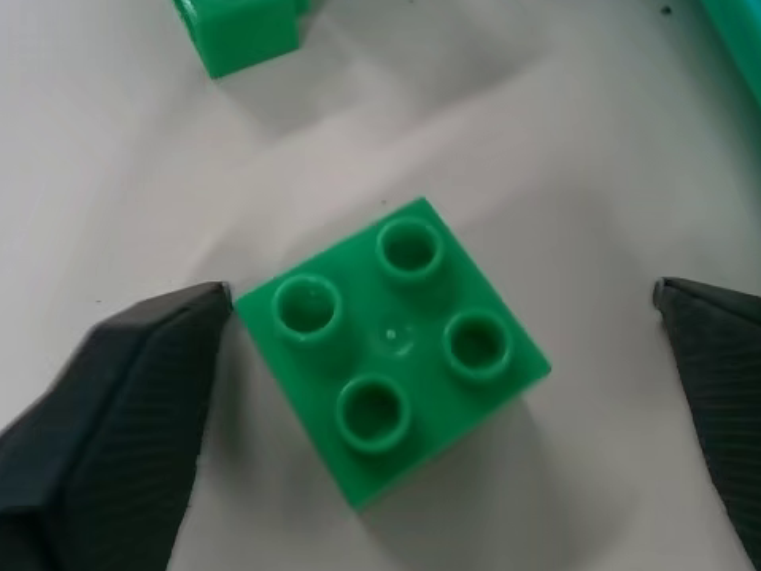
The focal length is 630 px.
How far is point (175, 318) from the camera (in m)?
0.080
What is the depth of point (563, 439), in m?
0.097
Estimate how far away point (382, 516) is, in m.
0.092
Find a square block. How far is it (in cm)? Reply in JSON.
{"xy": [390, 349], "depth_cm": 8.2}
